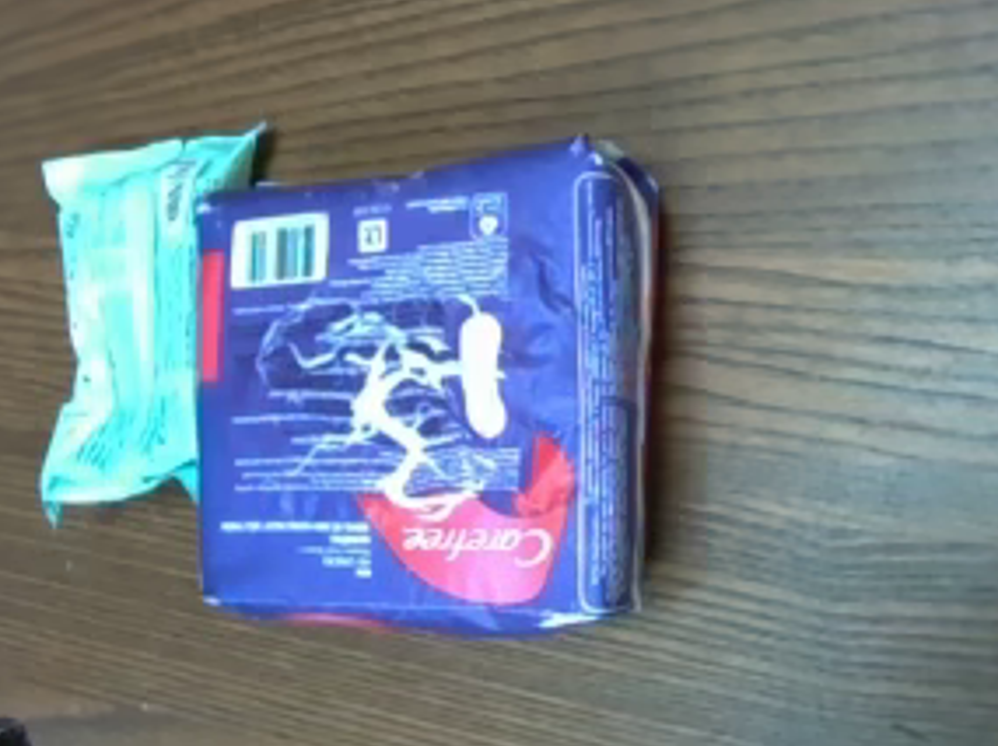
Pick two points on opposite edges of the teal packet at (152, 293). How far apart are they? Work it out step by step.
True span ≈ 11.6 cm
Edges: (150, 489), (154, 146)
Span in the image = √((154 − 150)² + (489 − 146)²) = 343 px
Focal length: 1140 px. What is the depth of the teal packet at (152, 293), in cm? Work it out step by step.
Distance = focal length × true span / span in the image = 1140 × 11.6 / 343 = 38.6 cm
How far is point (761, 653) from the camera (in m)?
0.311
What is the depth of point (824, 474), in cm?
30.8
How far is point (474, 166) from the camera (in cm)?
29.5
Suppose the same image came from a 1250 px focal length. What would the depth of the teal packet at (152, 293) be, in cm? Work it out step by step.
Distance = focal length × true span / span in the image = 1250 × 11.6 / 343 = 42.3 cm
